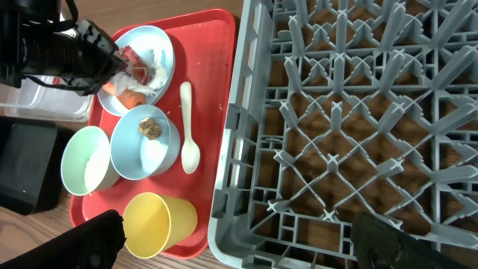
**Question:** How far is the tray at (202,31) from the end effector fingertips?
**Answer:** 41.4 centimeters

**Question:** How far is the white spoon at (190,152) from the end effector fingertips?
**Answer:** 29.5 centimeters

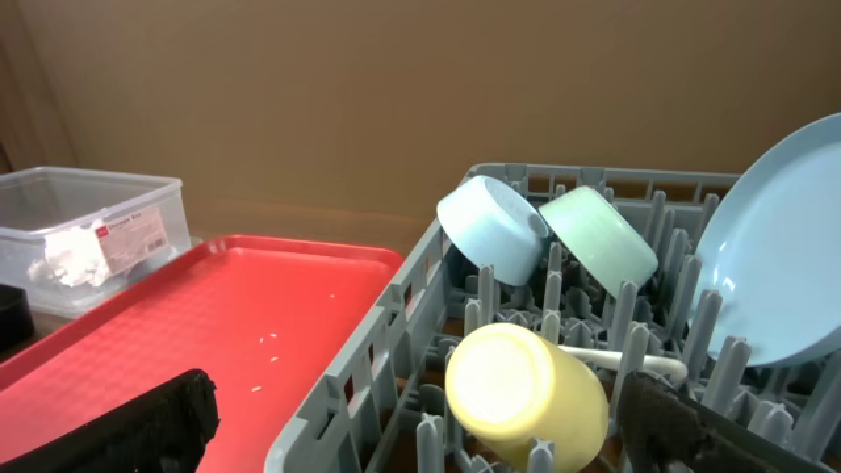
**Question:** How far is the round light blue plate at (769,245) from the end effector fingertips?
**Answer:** 37.1 centimeters

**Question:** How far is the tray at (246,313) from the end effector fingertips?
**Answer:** 40.2 centimeters

